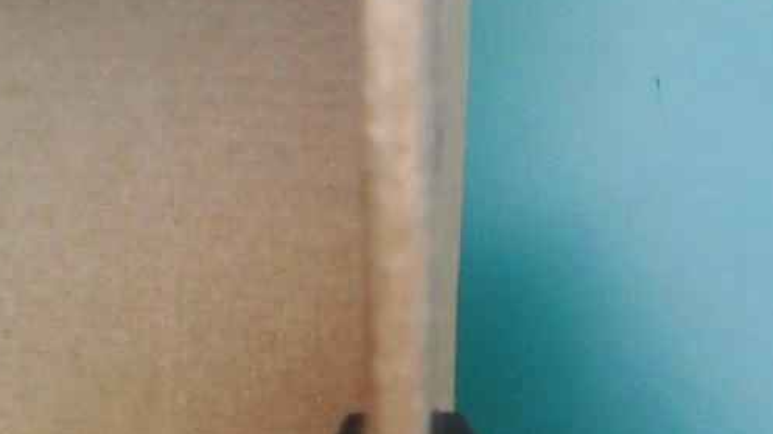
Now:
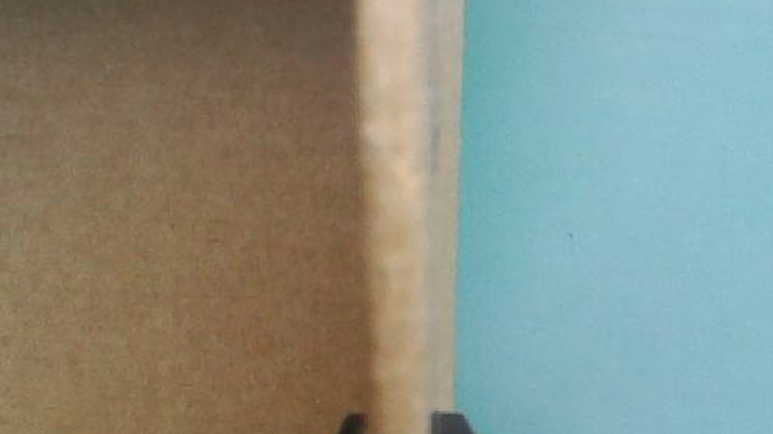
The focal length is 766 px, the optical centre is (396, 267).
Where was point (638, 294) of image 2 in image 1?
[763, 170]
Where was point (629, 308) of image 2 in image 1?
[747, 193]
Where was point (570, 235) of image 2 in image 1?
[656, 79]
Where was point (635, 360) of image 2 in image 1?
[754, 273]
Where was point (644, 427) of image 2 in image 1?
[765, 373]
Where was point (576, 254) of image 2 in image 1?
[665, 109]
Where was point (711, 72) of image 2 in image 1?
out of view
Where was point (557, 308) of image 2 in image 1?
[635, 197]
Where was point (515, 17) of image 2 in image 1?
out of view
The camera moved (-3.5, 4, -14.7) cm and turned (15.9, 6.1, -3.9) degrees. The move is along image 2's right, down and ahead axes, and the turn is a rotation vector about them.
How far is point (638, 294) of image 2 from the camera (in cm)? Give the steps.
In image 1: (763, 170)
Lens distortion: small
Without the rotation = (763, 170) rotated by (-15.9, -6.1, 3.9) degrees = (668, 405)
Parallax in y = 405 − 294 = 111 px
Pixels from centre = 405 − 267 = 138 px
Depth = (focal length × move down − pixels from centre × move ahead) ÷ parallax = (766 × 4 − 138 × (-14.7)) ÷ 111 = (3064 − (-2028.6)) ÷ 111 = 5092.6 ÷ 111 = 45.9 cm
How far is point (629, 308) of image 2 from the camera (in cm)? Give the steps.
In image 1: (747, 193)
Lens distortion: small
Without the rotation = (747, 193) rotated by (-15.9, -6.1, 3.9) degrees = (654, 427)
Parallax in y = 427 − 308 = 119 px
Pixels from centre = 427 − 267 = 160 px
Depth = (focal length × move down − pixels from centre × move ahead) ÷ parallax = (766 × 4 − 160 × (-14.7)) ÷ 119 = (3064 − (-2352)) ÷ 119 = 5416 ÷ 119 = 45.5 cm
